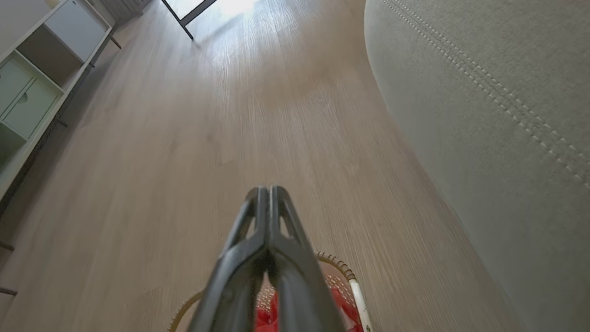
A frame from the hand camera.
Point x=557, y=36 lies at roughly 21.4 centimeters from the camera.
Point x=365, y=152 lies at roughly 67.8 centimeters from the camera.
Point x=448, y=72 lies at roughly 29.0 centimeters from the camera.
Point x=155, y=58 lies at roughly 175.8 centimeters from the camera.
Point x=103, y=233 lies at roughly 97.7 centimeters from the camera.
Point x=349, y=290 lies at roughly 39.5 centimeters from the camera.
